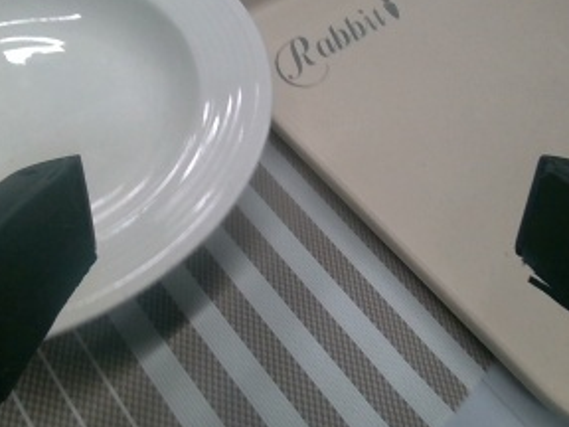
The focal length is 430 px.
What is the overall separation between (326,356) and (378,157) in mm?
99

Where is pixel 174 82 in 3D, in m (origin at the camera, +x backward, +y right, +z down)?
(-0.196, -0.050, -0.060)

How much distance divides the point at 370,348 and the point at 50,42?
206 millimetres

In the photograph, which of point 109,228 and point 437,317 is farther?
point 437,317

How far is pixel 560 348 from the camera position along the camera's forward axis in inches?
7.11

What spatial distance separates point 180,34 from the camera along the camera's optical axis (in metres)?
0.197

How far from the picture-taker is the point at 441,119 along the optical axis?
228 millimetres

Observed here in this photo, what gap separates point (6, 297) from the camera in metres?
0.062

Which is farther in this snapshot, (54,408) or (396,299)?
(396,299)

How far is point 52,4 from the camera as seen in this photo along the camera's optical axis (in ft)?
0.683

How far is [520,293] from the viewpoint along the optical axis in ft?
0.622

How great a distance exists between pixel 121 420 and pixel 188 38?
15.9 cm

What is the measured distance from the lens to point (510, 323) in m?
0.182

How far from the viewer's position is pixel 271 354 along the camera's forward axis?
0.535 ft

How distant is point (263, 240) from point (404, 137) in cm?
9.2

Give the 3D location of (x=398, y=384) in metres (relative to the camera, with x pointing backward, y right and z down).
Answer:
(-0.165, 0.044, 0.066)

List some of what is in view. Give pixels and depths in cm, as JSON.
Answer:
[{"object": "tray", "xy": [475, 139], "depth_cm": 22.5}, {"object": "plate", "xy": [60, 101], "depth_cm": 19.4}]
